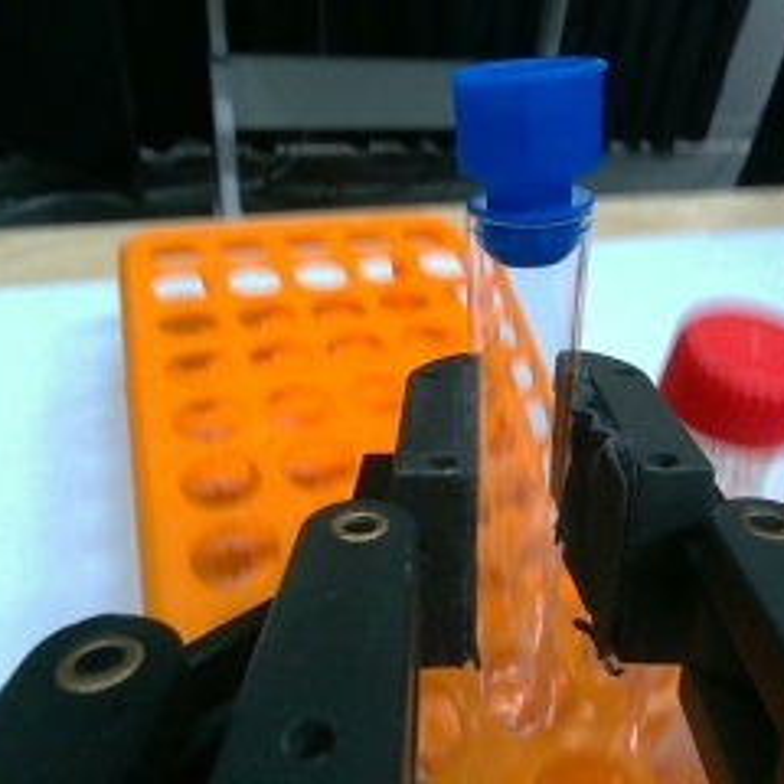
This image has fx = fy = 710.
Q: Which object has the greater depth, the orange rack or the blue cap?
A: The orange rack.
